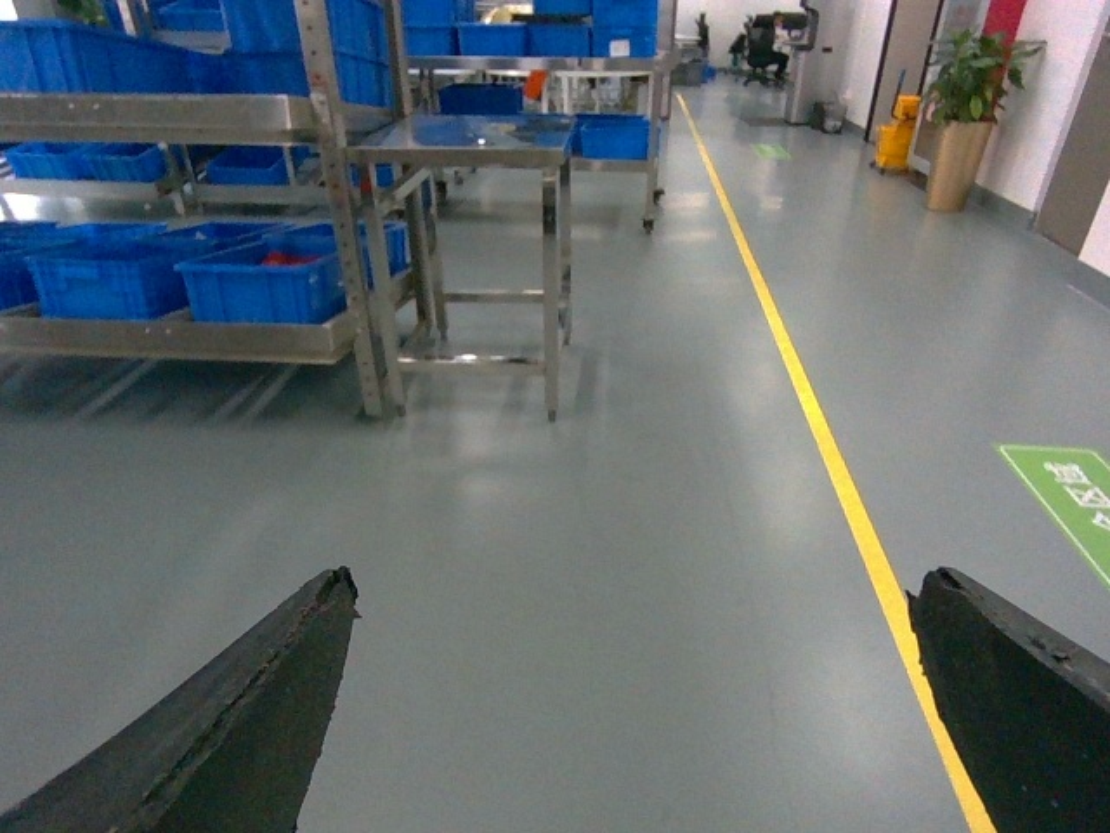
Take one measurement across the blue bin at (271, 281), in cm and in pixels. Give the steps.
Actual size ~ 38.9 cm
Endpoints: (188, 295), (341, 271)
Size in pixels = sqrt((341 - 188)**2 + (295 - 271)**2) = 155 px
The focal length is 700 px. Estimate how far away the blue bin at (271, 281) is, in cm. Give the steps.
Depth = focal length * actual size / size in pixels = 700 * 38.9 / 155 = 175.7 cm
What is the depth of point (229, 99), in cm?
151.4
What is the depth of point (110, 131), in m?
1.560
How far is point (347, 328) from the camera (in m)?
1.918
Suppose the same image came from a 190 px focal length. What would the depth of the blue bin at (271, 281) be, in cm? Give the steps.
Depth = focal length * actual size / size in pixels = 190 * 38.9 / 155 = 47.7 cm
